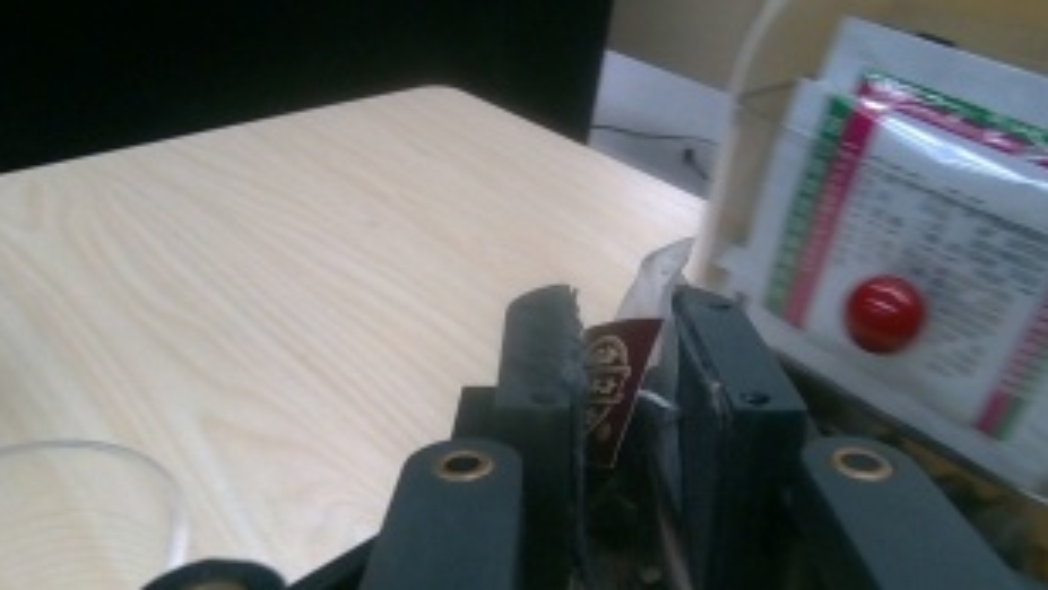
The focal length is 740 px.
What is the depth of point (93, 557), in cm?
24.8
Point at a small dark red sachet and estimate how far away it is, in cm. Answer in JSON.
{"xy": [612, 381], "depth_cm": 10.2}
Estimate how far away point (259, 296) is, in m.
0.374
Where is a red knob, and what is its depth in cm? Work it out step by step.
Location: (886, 310)
Opposite edges: (846, 315), (924, 315)
Span in the image = 924 − 846 = 78 px
Physical span ≈ 1.6 cm
Depth = focal length × physical span / span in the image = 740 × 1.6 / 78 = 15.2 cm
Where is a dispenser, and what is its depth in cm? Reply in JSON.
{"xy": [1022, 228], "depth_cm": 14.4}
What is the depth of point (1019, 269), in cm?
14.7
